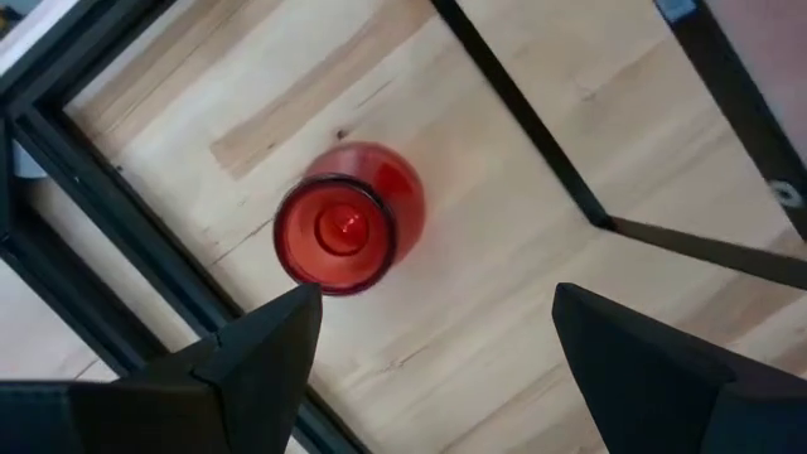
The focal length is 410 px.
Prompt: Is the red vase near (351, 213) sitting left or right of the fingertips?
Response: Left.

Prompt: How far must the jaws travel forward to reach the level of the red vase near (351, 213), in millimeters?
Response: About 39mm.

